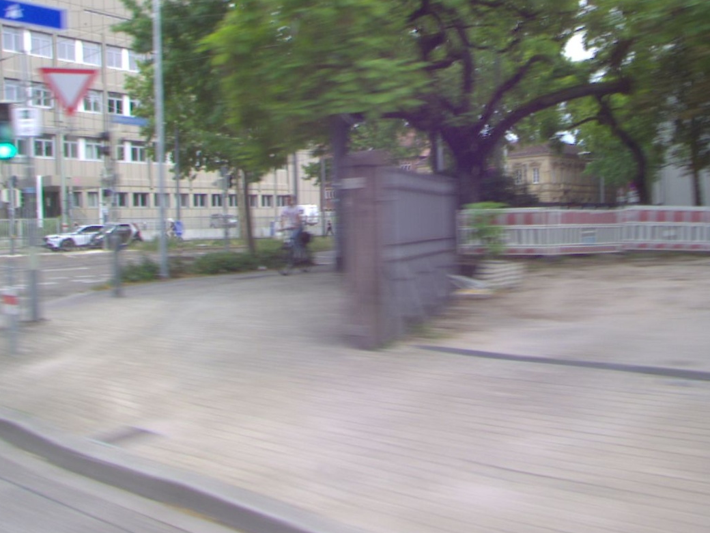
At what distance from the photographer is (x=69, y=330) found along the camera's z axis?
9.19 metres

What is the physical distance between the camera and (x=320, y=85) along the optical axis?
12.2 meters

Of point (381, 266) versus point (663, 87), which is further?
point (663, 87)

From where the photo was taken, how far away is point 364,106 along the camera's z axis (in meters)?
10.2

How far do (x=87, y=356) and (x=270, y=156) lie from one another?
19.3 ft

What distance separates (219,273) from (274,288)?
596 cm

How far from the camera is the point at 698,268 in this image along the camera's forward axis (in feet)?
36.6

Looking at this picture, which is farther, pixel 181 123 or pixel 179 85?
pixel 181 123

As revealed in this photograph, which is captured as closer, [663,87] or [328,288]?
[328,288]

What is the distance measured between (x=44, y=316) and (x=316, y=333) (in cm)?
522

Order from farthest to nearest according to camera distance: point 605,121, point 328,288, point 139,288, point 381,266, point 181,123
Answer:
point 181,123 > point 605,121 > point 139,288 > point 328,288 > point 381,266

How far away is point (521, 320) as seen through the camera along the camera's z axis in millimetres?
8339

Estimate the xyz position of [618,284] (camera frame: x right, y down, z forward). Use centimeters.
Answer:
(406, 27, 998)

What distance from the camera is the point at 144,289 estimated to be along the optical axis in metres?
14.8

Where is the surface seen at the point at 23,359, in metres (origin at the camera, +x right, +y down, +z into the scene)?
(-3.50, 0.94, 7.59)

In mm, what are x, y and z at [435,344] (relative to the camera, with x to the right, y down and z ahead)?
(851, 774, 6932)

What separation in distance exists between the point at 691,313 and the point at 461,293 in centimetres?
364

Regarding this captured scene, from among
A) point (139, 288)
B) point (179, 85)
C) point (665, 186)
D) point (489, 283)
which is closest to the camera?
point (489, 283)

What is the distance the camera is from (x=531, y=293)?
9.87m

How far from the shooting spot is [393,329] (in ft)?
22.5

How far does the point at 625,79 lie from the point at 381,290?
424 inches

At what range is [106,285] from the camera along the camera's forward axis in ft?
53.4

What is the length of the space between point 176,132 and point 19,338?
39.4 metres
